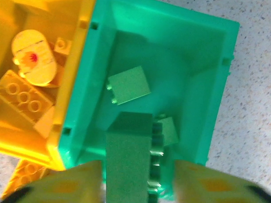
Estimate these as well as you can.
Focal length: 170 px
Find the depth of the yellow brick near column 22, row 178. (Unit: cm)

Measured from the camera, the yellow brick near column 22, row 178 is 20.0 cm away.

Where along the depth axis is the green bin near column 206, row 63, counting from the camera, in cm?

The green bin near column 206, row 63 appears at a camera distance of 16.6 cm.

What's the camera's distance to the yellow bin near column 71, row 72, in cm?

The distance from the camera to the yellow bin near column 71, row 72 is 14.3 cm.

